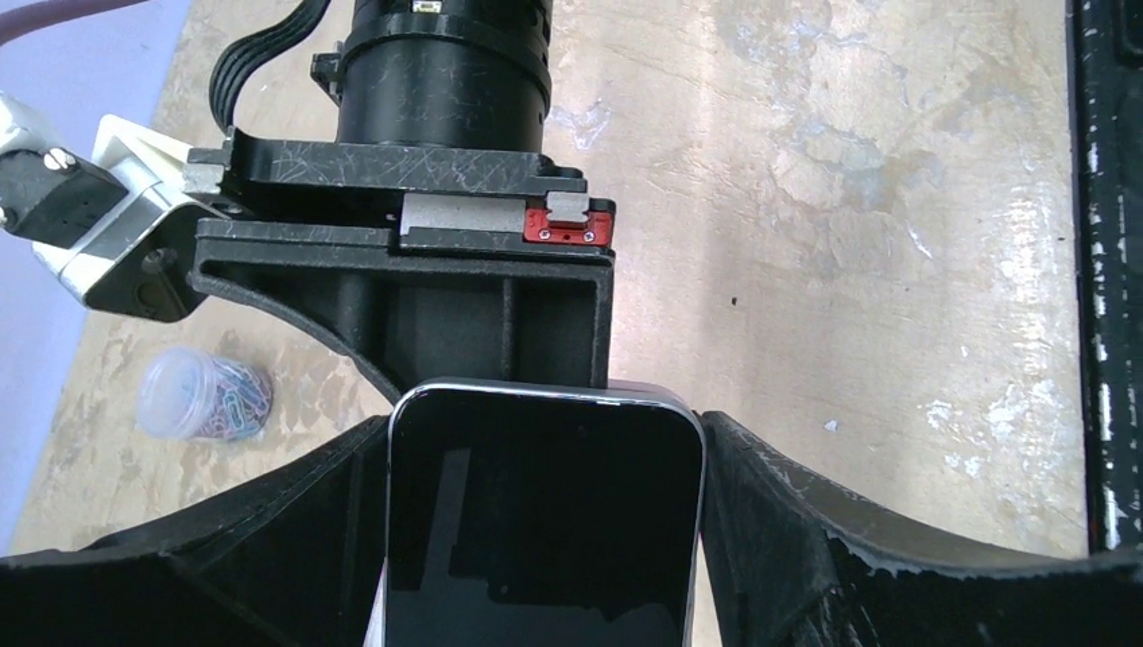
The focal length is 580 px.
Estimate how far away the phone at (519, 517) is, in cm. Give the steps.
True size: about 6.6 cm
Opposite edges: (388, 512), (697, 525)
Apparent size = sqrt((697 - 388)^2 + (525 - 512)^2) = 309 px
Distance = focal length * true size / apparent size = 580 * 6.6 / 309 = 12.4 cm
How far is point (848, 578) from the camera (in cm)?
6.5
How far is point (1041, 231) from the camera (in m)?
0.263
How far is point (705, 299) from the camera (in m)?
0.310
